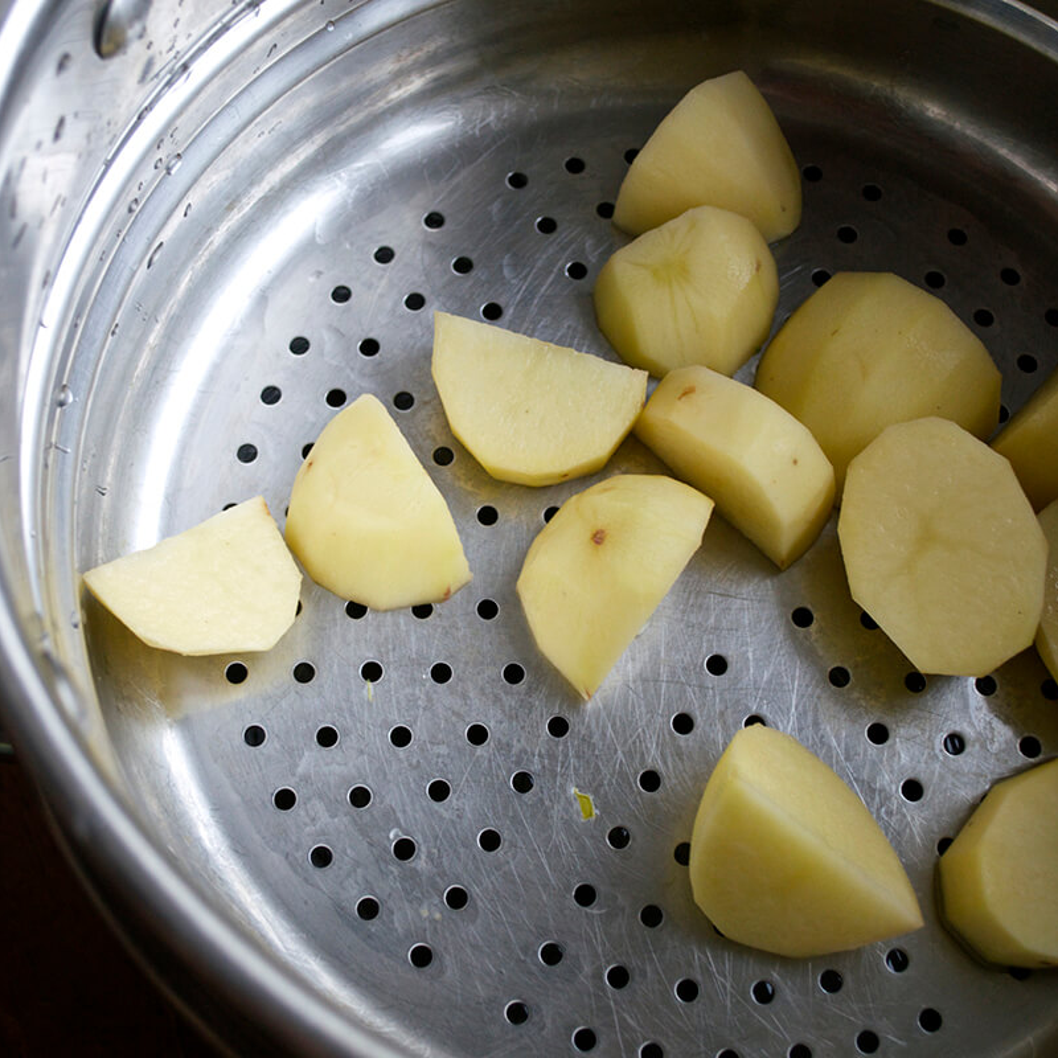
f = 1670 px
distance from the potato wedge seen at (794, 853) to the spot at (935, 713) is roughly 6 cm
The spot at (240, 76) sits 41 cm from the camera.
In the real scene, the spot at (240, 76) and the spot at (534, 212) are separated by 8 cm, point to point.
